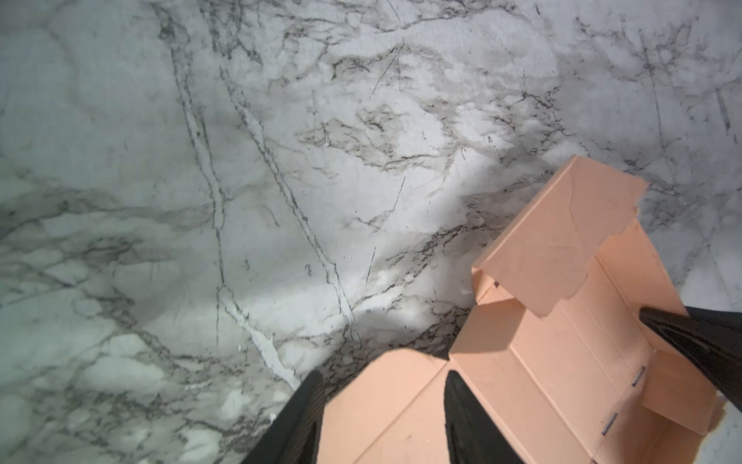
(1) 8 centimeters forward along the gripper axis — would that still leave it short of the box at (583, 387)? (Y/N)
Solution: N
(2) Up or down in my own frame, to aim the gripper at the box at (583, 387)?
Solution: down
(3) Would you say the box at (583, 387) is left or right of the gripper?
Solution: right
